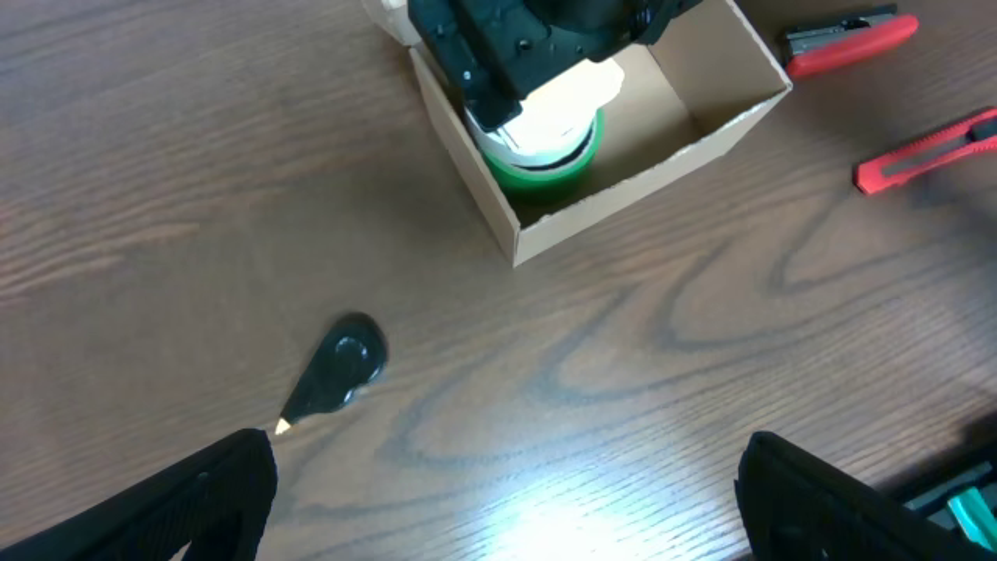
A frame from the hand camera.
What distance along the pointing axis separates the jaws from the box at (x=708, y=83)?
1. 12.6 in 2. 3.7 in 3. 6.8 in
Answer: 1.
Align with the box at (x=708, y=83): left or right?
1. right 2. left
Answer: 1.
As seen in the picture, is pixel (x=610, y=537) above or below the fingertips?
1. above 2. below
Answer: 2.
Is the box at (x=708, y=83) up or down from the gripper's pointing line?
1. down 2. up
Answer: 2.
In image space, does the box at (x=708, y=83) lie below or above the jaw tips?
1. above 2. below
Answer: 1.
